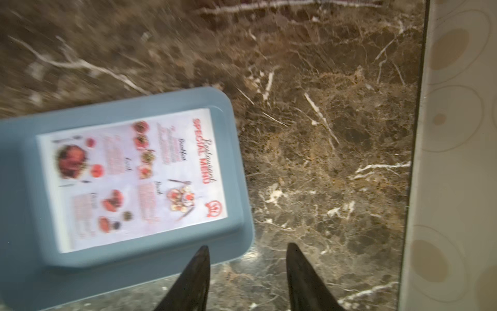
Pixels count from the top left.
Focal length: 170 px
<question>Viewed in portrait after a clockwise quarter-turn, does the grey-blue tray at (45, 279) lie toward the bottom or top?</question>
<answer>top</answer>
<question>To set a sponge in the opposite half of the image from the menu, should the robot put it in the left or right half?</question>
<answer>right</answer>
